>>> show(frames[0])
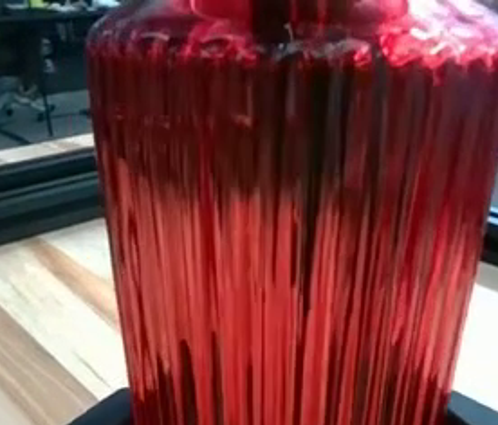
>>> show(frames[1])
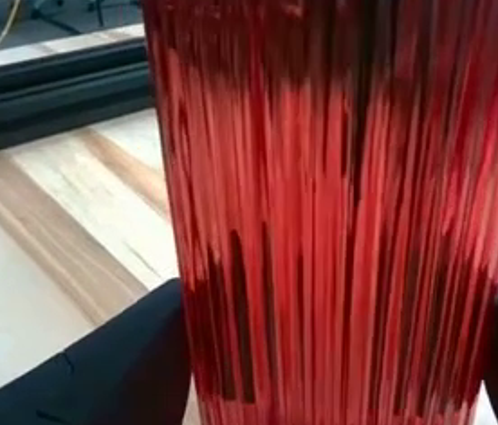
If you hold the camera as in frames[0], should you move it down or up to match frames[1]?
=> down
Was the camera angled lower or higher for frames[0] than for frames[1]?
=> higher
